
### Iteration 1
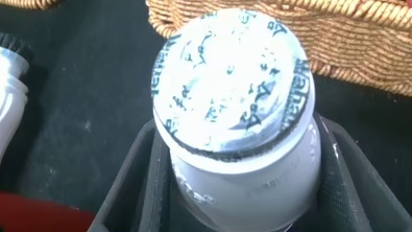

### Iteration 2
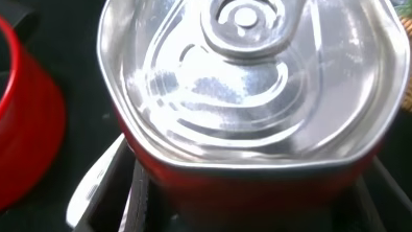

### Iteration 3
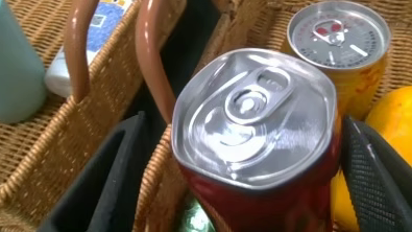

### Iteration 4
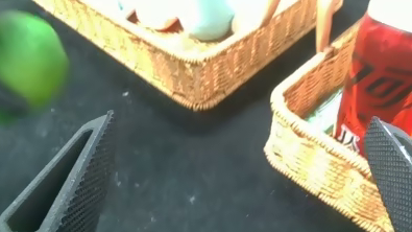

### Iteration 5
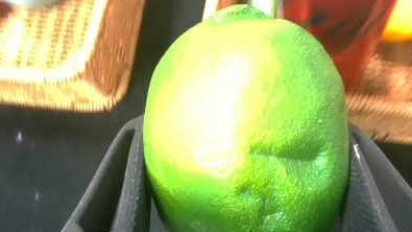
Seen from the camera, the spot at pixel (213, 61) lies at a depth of 3.7 inches.
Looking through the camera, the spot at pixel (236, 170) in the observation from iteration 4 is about 12.1 inches away.
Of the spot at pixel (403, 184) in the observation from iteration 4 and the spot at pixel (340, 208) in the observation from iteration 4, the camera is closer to the spot at pixel (403, 184) in the observation from iteration 4.
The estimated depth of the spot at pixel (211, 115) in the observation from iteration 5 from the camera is 3.5 inches.
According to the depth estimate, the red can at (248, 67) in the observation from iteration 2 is 3.2 inches from the camera.
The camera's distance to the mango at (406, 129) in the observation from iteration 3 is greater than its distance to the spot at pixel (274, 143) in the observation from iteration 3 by 4.3 inches.
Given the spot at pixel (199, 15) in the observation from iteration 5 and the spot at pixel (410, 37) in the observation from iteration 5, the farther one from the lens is the spot at pixel (199, 15) in the observation from iteration 5.
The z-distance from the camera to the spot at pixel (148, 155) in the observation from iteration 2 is 3.0 inches.
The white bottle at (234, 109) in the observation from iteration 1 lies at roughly 2.8 inches from the camera.
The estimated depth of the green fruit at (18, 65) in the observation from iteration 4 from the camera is 8.8 inches.
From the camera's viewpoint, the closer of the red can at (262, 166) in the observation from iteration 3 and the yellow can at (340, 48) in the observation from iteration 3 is the red can.
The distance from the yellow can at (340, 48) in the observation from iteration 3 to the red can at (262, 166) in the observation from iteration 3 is 5.2 inches.
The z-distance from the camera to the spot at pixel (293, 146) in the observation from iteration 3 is 3.7 inches.
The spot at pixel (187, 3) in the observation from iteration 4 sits 15.7 inches from the camera.
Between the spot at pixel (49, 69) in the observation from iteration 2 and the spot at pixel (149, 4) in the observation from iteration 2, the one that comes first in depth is the spot at pixel (149, 4) in the observation from iteration 2.
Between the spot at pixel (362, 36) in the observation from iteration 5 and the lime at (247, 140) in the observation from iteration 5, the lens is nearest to the lime at (247, 140) in the observation from iteration 5.
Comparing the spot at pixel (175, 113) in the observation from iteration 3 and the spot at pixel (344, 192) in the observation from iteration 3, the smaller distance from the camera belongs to the spot at pixel (175, 113) in the observation from iteration 3.
